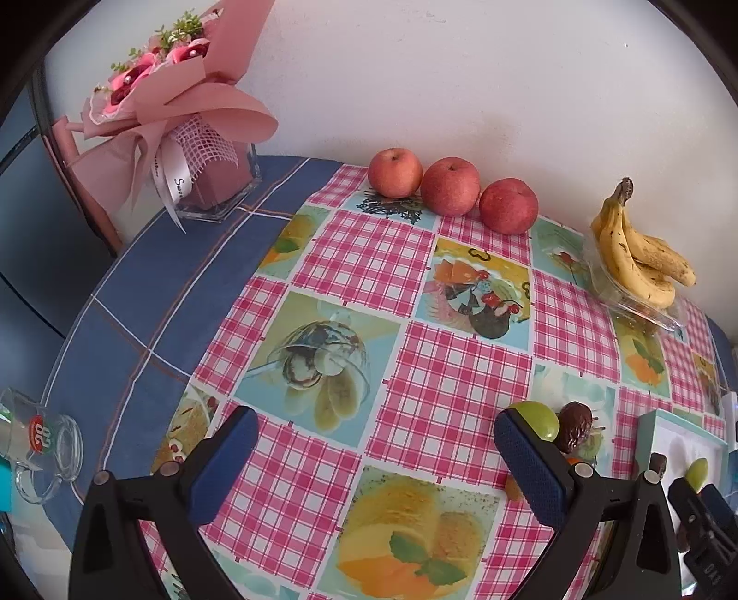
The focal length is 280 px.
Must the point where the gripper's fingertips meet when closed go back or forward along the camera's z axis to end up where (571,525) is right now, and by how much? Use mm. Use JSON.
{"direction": "back", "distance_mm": 88}

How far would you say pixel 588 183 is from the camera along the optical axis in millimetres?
281

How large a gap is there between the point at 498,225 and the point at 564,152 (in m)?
0.162

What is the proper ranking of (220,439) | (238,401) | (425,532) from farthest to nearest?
(238,401), (425,532), (220,439)

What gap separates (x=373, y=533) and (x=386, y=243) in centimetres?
27.4

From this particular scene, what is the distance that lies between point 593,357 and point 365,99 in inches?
17.33

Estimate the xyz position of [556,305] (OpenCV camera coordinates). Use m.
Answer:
(0.200, -0.021, 0.264)

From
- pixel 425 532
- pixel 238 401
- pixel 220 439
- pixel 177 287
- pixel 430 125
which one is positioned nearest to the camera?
pixel 220 439

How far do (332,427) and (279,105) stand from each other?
0.477 meters

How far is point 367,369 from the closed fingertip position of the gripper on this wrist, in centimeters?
10.2

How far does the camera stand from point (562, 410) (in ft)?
0.654

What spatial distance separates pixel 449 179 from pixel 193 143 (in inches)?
11.37

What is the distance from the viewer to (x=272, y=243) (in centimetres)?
30.4

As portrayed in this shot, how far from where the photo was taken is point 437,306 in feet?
0.850

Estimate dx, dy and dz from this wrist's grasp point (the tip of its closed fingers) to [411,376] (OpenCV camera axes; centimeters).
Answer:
(3.1, 0.8, 9.9)

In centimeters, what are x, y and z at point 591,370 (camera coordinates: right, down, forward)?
(22.4, 4.7, 22.5)

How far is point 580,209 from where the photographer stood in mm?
317

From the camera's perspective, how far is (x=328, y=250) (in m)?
0.291

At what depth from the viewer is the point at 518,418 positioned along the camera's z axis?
0.304 ft

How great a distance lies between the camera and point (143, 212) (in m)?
0.333

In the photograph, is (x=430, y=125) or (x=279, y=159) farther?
(x=279, y=159)

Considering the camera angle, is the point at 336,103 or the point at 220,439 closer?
the point at 220,439

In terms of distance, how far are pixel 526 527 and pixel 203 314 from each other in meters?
0.362

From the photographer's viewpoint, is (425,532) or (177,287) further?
(177,287)

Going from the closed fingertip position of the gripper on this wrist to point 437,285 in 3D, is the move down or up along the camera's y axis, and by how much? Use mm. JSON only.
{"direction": "up", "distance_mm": 73}

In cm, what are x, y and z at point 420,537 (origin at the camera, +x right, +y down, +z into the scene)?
(3.5, 15.7, 16.5)

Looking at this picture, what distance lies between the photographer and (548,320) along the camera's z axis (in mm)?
255
